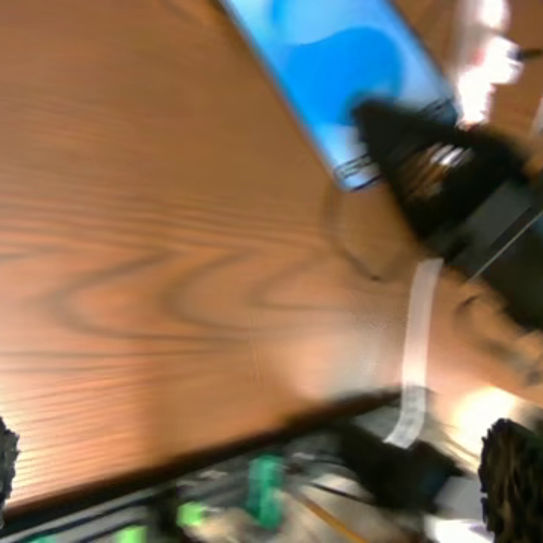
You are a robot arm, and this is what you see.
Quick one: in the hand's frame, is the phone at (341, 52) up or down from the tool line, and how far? Up 2.5 inches
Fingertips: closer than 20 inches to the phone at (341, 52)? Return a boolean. True
